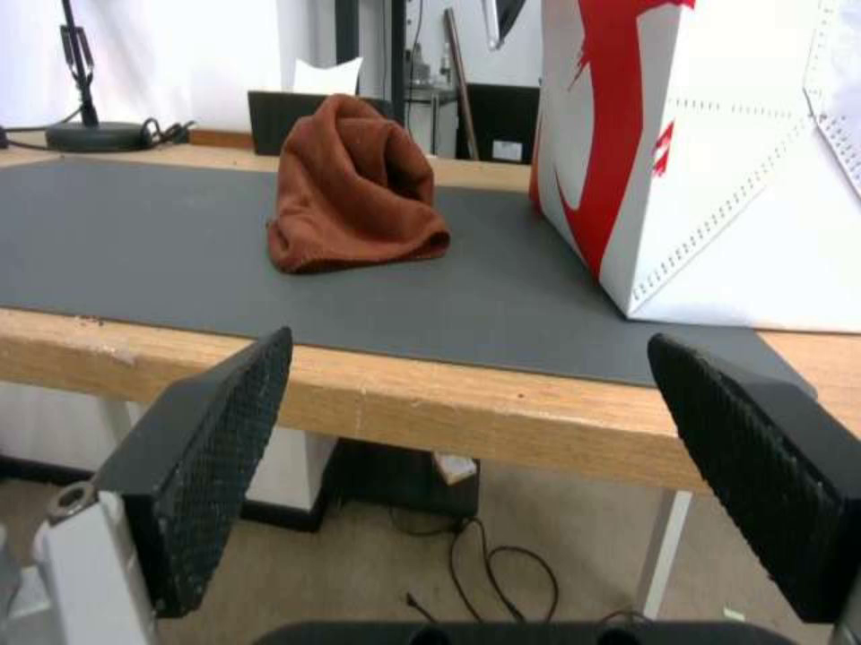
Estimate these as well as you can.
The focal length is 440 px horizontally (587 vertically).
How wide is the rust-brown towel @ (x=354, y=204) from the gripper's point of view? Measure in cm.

Roughly 13 cm.

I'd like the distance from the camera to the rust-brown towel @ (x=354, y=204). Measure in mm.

Roughly 344 mm.

